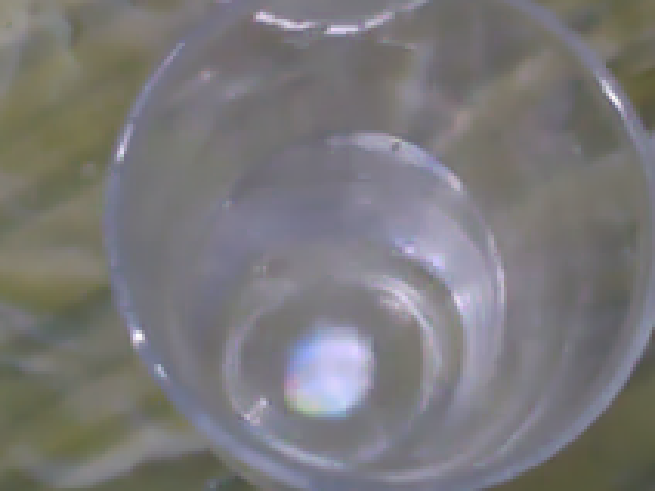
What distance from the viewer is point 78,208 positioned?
44.6 cm

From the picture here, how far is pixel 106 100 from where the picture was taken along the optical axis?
17.19 inches

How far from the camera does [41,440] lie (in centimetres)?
46.7

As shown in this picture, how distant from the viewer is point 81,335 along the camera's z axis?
0.458m

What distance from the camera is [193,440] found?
1.555 feet

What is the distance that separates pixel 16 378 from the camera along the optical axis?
0.460 meters

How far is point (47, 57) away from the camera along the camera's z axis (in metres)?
0.431

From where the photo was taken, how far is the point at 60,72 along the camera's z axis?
43.2 cm

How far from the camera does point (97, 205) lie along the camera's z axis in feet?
1.463
